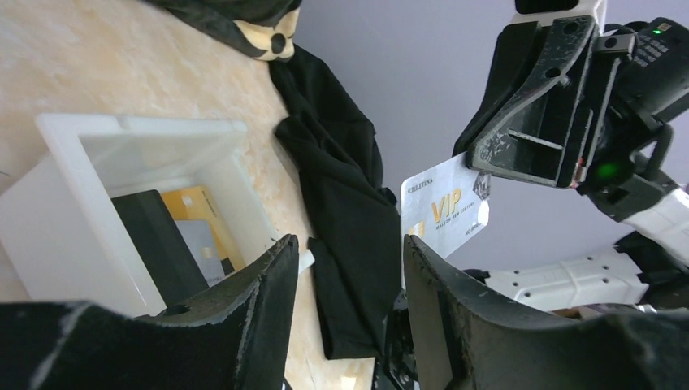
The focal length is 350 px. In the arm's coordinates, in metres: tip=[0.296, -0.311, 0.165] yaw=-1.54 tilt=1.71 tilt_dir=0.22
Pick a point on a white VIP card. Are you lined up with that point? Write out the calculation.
White VIP card: pixel (443, 210)
Going straight down, the gripper lands at: (135, 352)
Error right in the picture ≈ 0.031 m
Error up in the picture ≈ 0.027 m
Picture right, in the arm's axes = (cos(yaw), sin(yaw)) = (cos(-1.54), sin(-1.54)) = (0.031, -1.000)
Picture up, in the arm's axes = (-sin(yaw), cos(yaw)) = (1.000, 0.031)
Move = error right × picture right + error up × picture up = 0.031 × (0.031, -1.000) + 0.027 × (1.000, 0.031) = (0.028, -0.030) m
New position = tip + move = (0.296, -0.311) + (0.028, -0.030) = (0.324, -0.341) m
Distance to move = √(0.028² + (-0.030)²) = 0.041 m
Lined up (within 0.02 m)? 0.041 ≥ 0.02, so no
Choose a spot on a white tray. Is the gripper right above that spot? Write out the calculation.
White tray: pixel (69, 158)
Going straight down, the gripper lands at: (135, 352)
Error right in the picture ≈ -0.093 m
Error up in the picture ≈ 0.012 m
Picture right, in the arm's axes = (cos(yaw), sin(yaw)) = (cos(-1.54), sin(-1.54)) = (0.031, -1.000)
Picture up, in the arm's axes = (-sin(yaw), cos(yaw)) = (1.000, 0.031)
Move = error right × picture right + error up × picture up = -0.093 × (0.031, -1.000) + 0.012 × (1.000, 0.031) = (0.009, 0.093) m
New position = tip + move = (0.296, -0.311) + (0.009, 0.093) = (0.305, -0.218) m
Distance to move = √(0.009² + 0.093²) = 0.093 m
Lined up (within 0.02 m)? 0.093 ≥ 0.02, so no
